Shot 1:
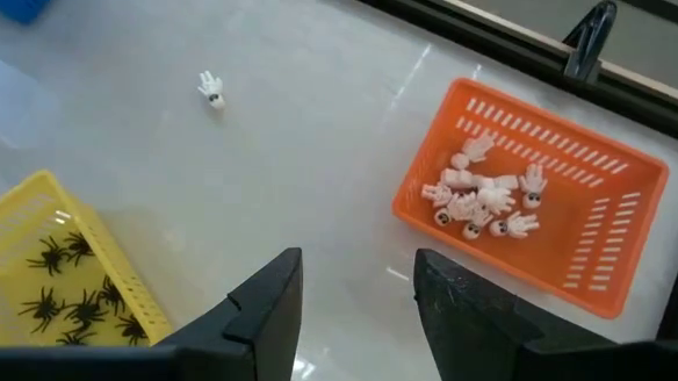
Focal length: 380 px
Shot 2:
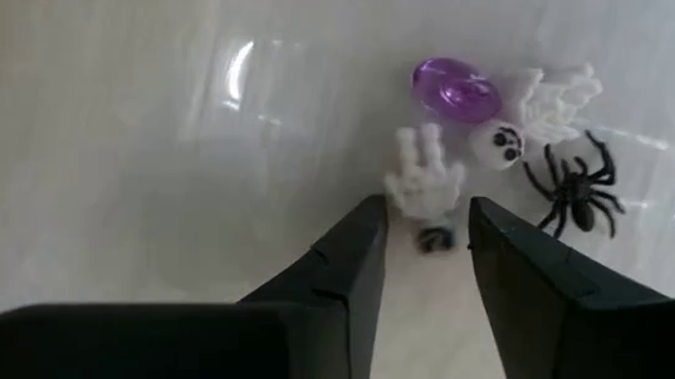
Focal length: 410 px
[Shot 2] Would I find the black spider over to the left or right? right
